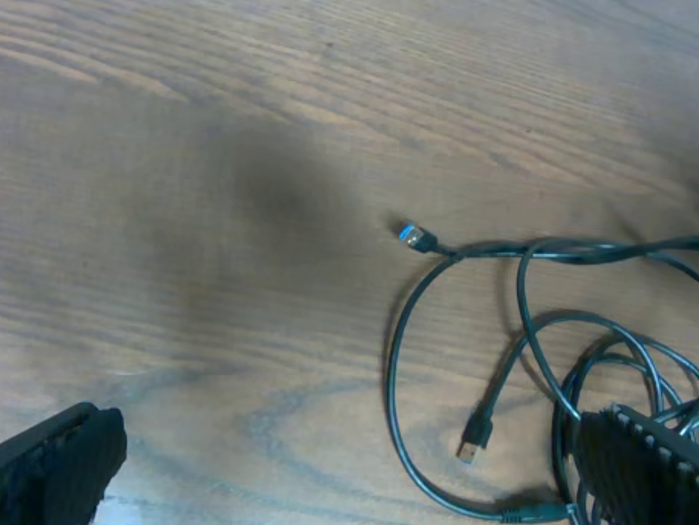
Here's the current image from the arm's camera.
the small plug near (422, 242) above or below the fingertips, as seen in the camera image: Above.
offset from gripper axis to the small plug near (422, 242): Right by 0.052 meters, then down by 0.081 meters.
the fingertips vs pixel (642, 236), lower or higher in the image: Lower.
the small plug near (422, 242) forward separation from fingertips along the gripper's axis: 0.270 meters.
